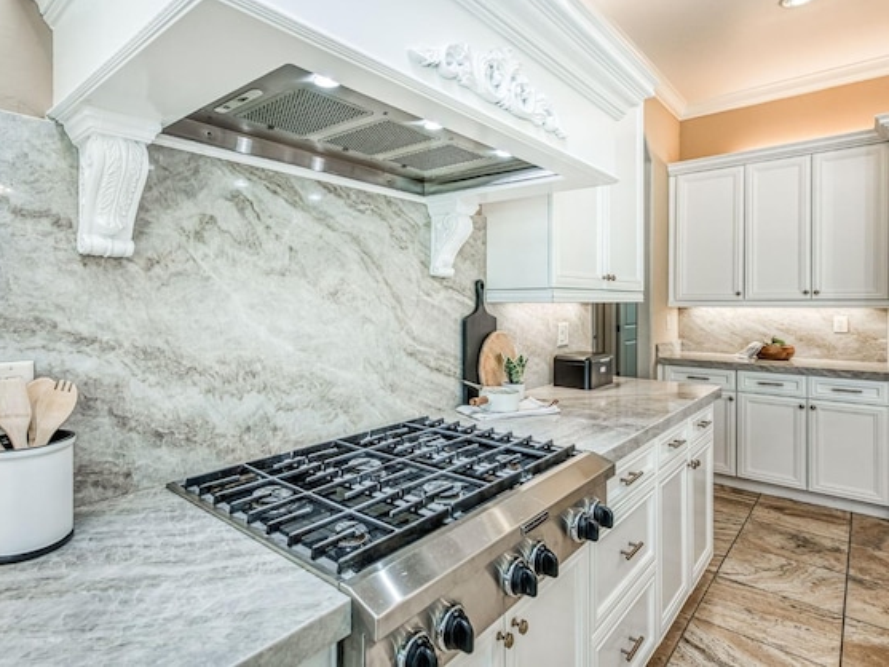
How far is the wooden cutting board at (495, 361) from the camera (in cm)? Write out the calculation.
Edges: (505, 332), (482, 386)
Real size parallel to the image plane ≈ 23.8 cm
Size in the image = √((505 - 482)² + (386 - 332)²) = 59 px
Focal length ≈ 540 px
Depth = focal length × real size / size in the image = 540 × 23.8 / 59 = 217.8 cm
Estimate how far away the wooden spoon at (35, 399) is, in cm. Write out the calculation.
Edges: (53, 379), (29, 444)
Real size parallel to the image plane ≈ 12.0 cm
Size in the image = √((53 - 29)² + (444 - 379)²) = 69 px
Depth = focal length × real size / size in the image = 540 × 12.0 / 69 = 93.9 cm
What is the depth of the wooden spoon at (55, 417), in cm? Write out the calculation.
Edges: (65, 380), (37, 447)
Real size parallel to the image plane ≈ 12.4 cm
Size in the image = √((65 - 37)² + (447 - 380)²) = 73 px
Depth = focal length × real size / size in the image = 540 × 12.4 / 73 = 91.7 cm
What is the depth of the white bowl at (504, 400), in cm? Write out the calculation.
Edges: (483, 395), (522, 394)
Real size parallel to the image plane ≈ 14.1 cm
Size in the image = √((522 - 483)² + (395 - 394)²) = 39 px
Depth = focal length × real size / size in the image = 540 × 14.1 / 39 = 195.2 cm
